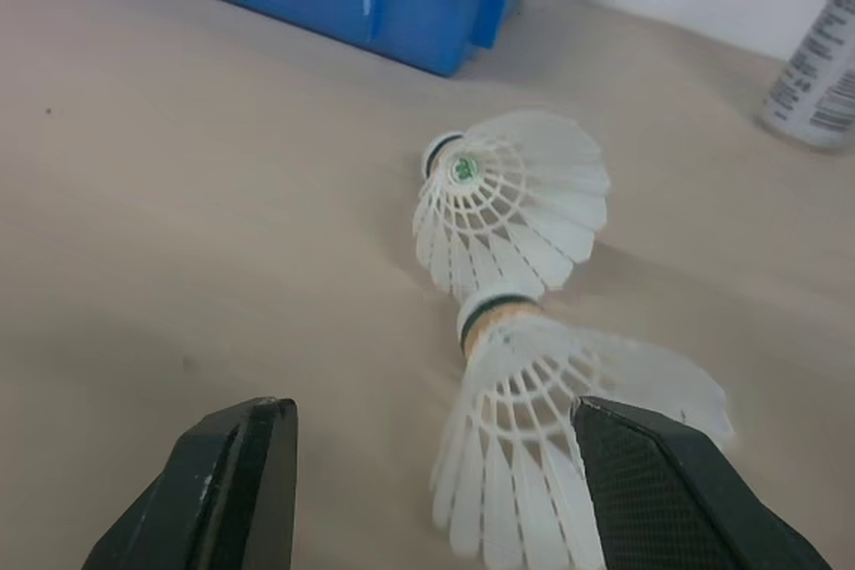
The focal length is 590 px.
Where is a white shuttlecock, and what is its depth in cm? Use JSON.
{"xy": [510, 210], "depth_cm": 21.1}
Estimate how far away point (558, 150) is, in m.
0.21
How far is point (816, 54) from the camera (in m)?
0.32
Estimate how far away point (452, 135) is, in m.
0.23
